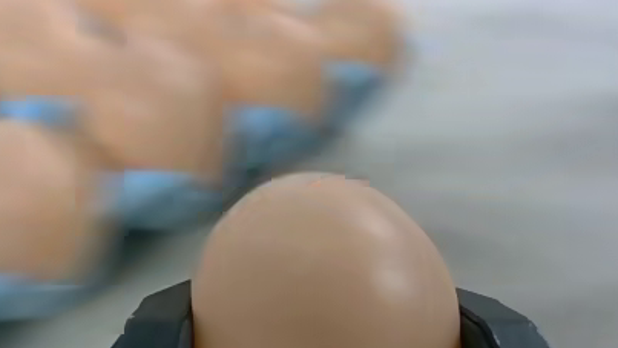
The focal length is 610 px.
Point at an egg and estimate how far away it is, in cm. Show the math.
Pixel: (324, 295)
Edge pixels: (193, 333), (459, 333)
Apparent size = 459 - 193 = 266 px
Actual size ~ 3.6 cm
Depth = focal length * actual size / apparent size = 610 * 3.6 / 266 = 8.3 cm
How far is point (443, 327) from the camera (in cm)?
7.9
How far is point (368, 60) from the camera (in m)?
0.22
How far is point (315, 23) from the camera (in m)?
0.22
